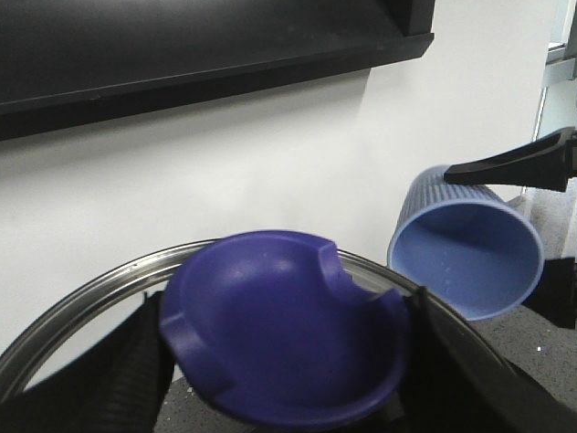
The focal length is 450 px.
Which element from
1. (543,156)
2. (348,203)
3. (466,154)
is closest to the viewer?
(543,156)

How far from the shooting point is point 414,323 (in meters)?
0.096

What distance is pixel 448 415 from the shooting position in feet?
0.262

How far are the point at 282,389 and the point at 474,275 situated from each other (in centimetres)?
25.0

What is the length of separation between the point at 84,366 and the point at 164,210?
1.152 ft

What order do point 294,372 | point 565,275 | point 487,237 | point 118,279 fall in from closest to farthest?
point 294,372 < point 118,279 < point 565,275 < point 487,237

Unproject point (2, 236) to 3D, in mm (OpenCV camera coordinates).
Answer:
(-217, 15, 343)

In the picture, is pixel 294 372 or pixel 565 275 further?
pixel 565 275

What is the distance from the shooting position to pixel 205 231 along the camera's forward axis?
0.449m

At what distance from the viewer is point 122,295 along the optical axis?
0.594 ft

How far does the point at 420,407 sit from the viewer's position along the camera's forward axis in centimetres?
9.2

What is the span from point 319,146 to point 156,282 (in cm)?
33.9

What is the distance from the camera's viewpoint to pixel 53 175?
34.9 cm

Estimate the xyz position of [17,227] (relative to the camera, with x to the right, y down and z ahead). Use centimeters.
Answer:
(-20.8, 0.9, 34.8)

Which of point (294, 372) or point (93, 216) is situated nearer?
point (294, 372)

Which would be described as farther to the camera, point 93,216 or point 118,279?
point 93,216

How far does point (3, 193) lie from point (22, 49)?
120 mm

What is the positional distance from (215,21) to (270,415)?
1.008ft

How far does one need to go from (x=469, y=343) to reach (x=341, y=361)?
28 millimetres

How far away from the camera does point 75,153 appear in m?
0.352

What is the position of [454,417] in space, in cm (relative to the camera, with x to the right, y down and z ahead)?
(2.8, 3.4, 7.8)

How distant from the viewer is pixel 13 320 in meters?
0.363

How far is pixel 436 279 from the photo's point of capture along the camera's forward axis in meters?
0.312
